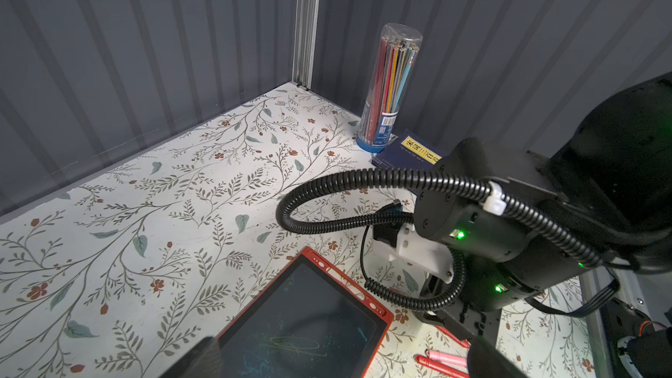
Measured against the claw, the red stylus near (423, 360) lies right.
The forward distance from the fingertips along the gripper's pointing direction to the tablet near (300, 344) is 0.119 m.
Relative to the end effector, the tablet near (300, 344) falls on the left.
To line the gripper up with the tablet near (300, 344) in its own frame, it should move 0.044 m to the left and 0.162 m down.
